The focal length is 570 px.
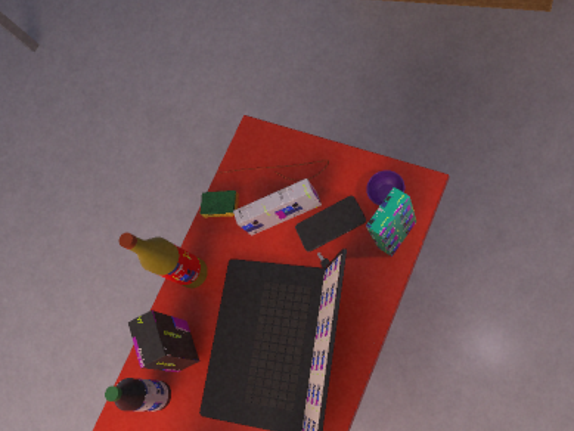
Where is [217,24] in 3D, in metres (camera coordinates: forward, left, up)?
(2.664, 0.327, 0.902)

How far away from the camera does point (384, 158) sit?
4.338ft

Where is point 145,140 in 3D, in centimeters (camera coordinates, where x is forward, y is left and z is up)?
(257.6, 64.6, 34.0)

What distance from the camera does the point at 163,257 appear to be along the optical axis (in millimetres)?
1180

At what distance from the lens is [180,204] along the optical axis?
241.7cm

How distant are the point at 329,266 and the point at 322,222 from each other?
5.88 inches

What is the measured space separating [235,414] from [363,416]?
84.8 cm

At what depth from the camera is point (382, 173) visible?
128.2 centimetres

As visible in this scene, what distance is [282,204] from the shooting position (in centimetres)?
125.9

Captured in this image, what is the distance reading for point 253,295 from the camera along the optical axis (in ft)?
4.263

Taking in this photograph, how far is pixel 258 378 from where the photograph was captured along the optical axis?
123.6cm

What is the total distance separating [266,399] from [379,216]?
0.465 meters

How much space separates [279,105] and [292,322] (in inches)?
53.95

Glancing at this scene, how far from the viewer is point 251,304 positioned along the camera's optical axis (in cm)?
129.4
